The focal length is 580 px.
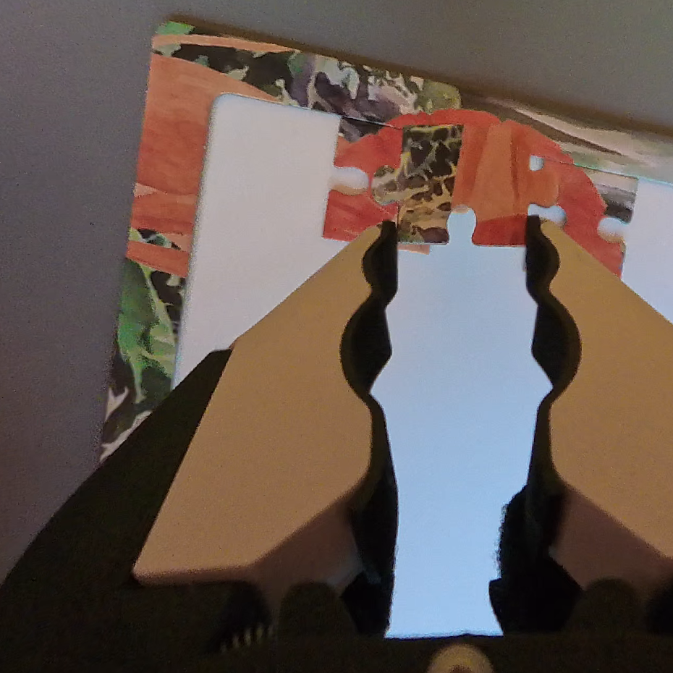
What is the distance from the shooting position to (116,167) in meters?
0.169

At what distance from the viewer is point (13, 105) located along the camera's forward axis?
0.545 ft

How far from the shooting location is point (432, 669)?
0.178 ft

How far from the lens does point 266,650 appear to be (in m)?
0.058

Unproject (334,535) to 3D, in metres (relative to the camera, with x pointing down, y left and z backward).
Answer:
(0.023, -0.001, -0.073)

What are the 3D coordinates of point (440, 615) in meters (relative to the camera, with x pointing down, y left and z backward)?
(0.089, -0.036, -0.195)

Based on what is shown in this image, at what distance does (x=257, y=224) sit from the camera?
17.0cm

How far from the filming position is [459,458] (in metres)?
0.183

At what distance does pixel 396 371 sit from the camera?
0.582 ft

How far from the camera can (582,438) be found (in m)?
0.074

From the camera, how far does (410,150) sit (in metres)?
0.162
